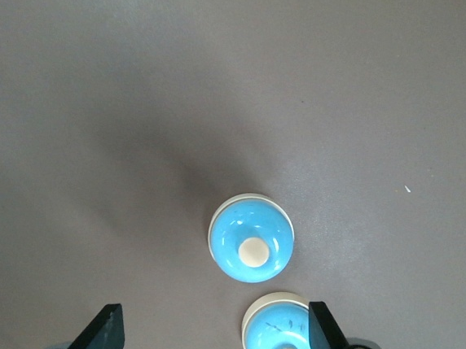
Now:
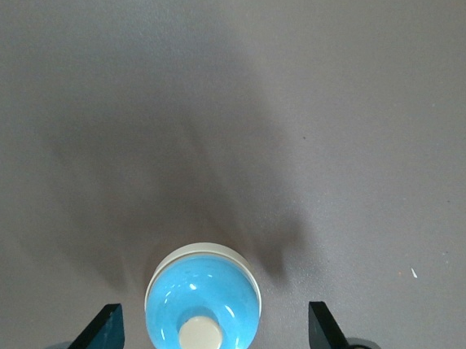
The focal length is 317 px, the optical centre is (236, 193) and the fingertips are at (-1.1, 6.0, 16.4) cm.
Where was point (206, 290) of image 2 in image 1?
[250, 222]
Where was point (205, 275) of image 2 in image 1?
[248, 213]
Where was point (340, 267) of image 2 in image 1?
[349, 194]
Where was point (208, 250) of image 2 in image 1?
[246, 197]
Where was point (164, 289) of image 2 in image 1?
[221, 226]
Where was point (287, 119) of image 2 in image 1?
[287, 90]
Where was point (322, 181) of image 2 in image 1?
[322, 131]
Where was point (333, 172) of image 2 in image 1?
[329, 122]
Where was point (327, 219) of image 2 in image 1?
[332, 159]
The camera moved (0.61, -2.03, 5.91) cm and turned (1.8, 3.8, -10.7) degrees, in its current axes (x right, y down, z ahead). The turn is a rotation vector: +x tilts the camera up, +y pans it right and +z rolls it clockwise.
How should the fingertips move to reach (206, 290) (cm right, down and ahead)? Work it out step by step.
In image 1: (250, 222)
Lens distortion: small
Corrected for the turn = (250, 222) rotated by (-1.8, -3.8, 10.7) degrees = (223, 232)
Parallax in y = 232 − 290 = -58 px
Pixels from centre = 232 − 193 = 39 px
Depth = (focal length × move down − pixels from centre × move ahead) ÷ parallax = (317 × (-2.03) − 39 × 5.91) ÷ (-58) = (-643.51 − 230.49) ÷ (-58) = -874 ÷ (-58) = 15.1 cm
Right of the camera = (x − centre x) × depth ÷ focal length = (206 − 236) × 15.1 ÷ 317 = -1.4 cm
Down from the camera = (y − centre y) × depth ÷ focal length = (290 − 193) × 15.1 ÷ 317 = 4.6 cm
Offset = (right, down, depth) − fingertips = (-1.4, 4.6, 15.1) − (-1.1, 6.0, 16.4) = (-0.3, -1.4, -1.3) cm
Between the fingers? maybe
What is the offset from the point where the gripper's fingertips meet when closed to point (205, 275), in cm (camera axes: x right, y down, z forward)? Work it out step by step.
In image 1: (248, 213)
Lens distortion: small
Corrected for the turn = (248, 213) rotated by (-1.8, -3.8, 10.7) degrees = (222, 223)
Parallax in y = 223 − 275 = -52 px
Pixels from centre = 223 − 193 = 30 px
Depth = (focal length × move down − pixels from centre × move ahead) ÷ parallax = (317 × (-2.03) − 30 × 5.91) ÷ (-52) = (-643.51 − 177.3) ÷ (-52) = -820.81 ÷ (-52) = 15.8 cm
Right of the camera = (x − centre x) × depth ÷ focal length = (205 − 236) × 15.8 ÷ 317 = -1.5 cm
Down from the camera = (y − centre y) × depth ÷ focal length = (275 − 193) × 15.8 ÷ 317 = 4.1 cm
Offset = (right, down, depth) − fingertips = (-1.5, 4.1, 15.8) − (-1.1, 6.0, 16.4) = (-0.4, -1.9, -0.6) cm
Between the fingers? no
